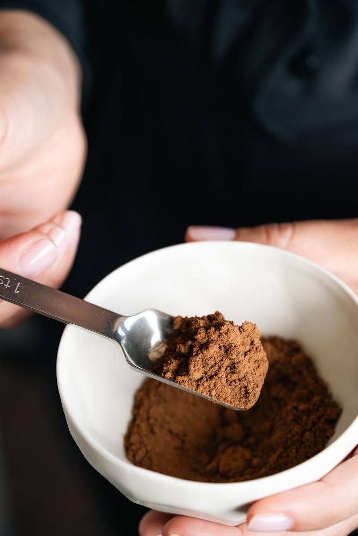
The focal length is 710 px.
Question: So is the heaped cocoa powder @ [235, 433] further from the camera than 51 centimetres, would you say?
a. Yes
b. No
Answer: b.

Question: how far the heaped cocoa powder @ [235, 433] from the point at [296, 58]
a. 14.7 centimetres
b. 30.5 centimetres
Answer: a.

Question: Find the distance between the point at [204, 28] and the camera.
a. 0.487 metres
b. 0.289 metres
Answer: b.

